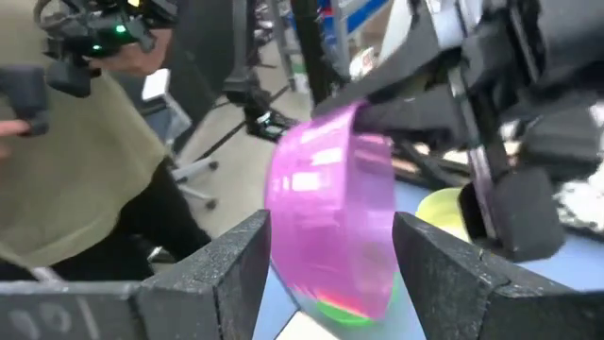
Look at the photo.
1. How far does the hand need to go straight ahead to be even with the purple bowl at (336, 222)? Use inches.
0.9 in
